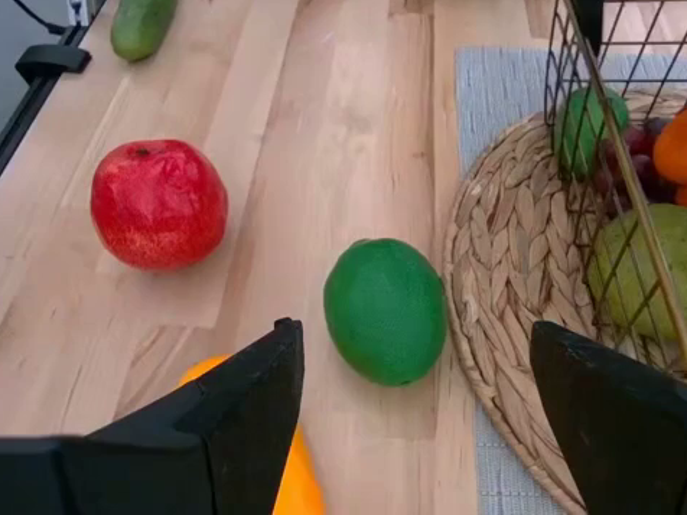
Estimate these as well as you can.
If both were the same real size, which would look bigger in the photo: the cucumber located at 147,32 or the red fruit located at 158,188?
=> the red fruit
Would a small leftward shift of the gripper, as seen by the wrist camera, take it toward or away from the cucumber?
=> toward
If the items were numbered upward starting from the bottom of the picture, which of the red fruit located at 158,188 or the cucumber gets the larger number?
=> the cucumber
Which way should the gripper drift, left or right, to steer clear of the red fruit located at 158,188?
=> right
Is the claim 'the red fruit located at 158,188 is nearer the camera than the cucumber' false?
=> no
